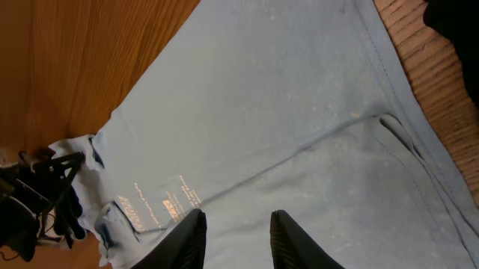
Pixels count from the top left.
Suppose the photo fades out column by column, beginning on the left. Is the dark garment at (450, 14) gone before the middle of the picture?
=> No
What sign is the dark garment at (450, 14)'s horizontal offset from centre if leftward counts as positive, negative or positive?
=> Negative
